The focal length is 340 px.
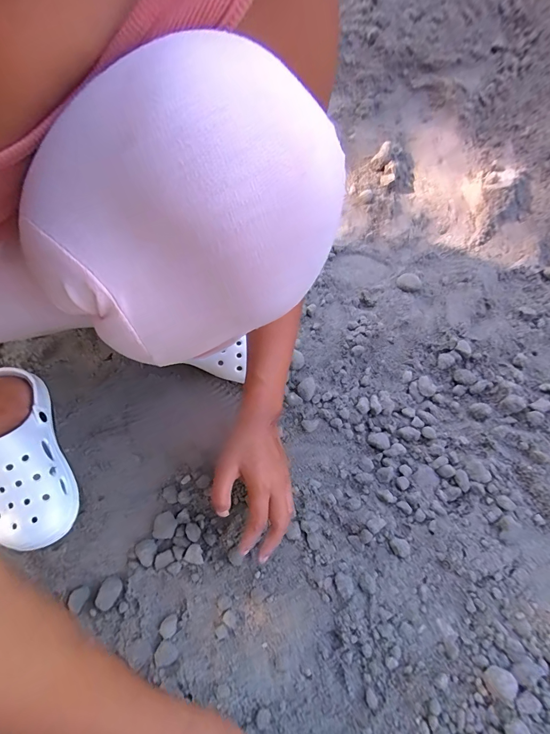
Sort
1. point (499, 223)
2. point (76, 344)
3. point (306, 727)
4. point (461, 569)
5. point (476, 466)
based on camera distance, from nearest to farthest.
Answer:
point (306, 727)
point (461, 569)
point (476, 466)
point (76, 344)
point (499, 223)

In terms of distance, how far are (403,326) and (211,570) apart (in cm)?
44.5

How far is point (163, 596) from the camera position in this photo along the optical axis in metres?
0.407

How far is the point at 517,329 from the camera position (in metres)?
0.532

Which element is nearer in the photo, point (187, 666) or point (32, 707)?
point (32, 707)

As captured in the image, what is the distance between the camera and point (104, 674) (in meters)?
0.253

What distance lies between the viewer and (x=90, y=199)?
13.0 centimetres

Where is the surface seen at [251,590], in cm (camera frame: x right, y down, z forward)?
(-2.9, 27.1, 40.8)

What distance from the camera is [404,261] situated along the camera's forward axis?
60.9cm

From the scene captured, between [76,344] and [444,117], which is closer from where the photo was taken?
[76,344]

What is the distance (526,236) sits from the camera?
61.6cm

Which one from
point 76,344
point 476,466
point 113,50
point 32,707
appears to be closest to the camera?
point 113,50

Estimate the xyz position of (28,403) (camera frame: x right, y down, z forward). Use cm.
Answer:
(-33.2, 4.9, 45.4)

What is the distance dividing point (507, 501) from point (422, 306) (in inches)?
12.07

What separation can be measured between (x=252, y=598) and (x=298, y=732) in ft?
0.407

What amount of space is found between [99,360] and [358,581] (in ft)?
1.573

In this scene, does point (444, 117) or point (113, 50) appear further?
point (444, 117)

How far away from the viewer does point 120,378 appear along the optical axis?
19.84 inches

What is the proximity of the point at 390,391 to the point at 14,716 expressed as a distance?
0.487 metres

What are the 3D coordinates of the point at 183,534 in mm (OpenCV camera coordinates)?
(-117, 213, 429)

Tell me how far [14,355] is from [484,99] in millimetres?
992

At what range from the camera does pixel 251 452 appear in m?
0.368

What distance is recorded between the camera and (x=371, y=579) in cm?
41.1
